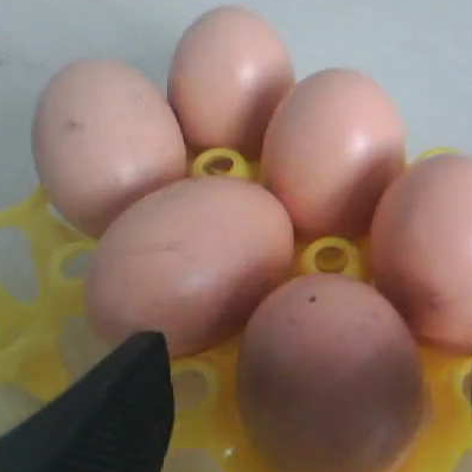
<question>Judging by the image, how wide do you think the brown egg is?
A: 0.8 inches B: 0.3 inches C: 3.6 inches D: 1.7 inches</question>
<answer>D</answer>
